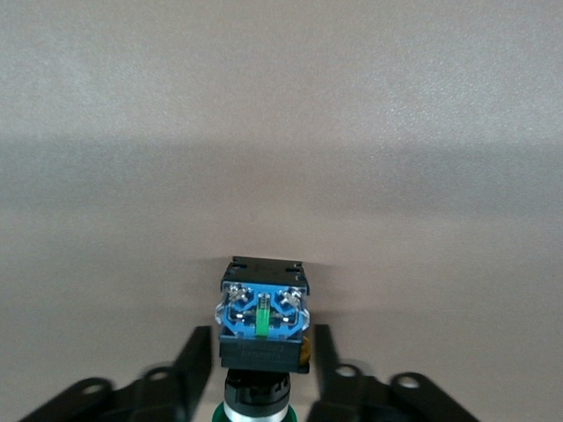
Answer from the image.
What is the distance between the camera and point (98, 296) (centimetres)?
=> 15.7 centimetres
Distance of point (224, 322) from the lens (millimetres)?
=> 131 millimetres
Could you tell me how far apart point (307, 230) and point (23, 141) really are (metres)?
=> 0.126 metres
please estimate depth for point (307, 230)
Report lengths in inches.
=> 6.0 inches
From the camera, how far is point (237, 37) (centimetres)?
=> 13.3 centimetres
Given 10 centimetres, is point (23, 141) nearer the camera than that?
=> no
